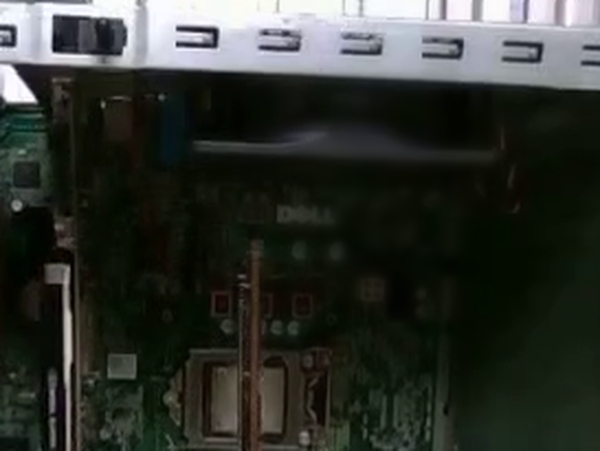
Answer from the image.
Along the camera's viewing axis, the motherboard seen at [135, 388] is 38.6 cm out.
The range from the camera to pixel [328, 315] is 40.1 cm.
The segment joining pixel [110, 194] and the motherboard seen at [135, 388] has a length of 8.8 cm.
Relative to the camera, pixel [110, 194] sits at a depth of 38.7 cm.
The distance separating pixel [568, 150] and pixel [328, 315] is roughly 13.4 cm.
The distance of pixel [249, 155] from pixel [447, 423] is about 21.4 cm.
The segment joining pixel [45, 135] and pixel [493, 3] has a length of 21.5 cm.
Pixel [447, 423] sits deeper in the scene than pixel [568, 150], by 10.2 cm.
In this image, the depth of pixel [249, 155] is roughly 25.6 cm.
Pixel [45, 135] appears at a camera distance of 38.4 cm.
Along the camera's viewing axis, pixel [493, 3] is 43.1 cm out.
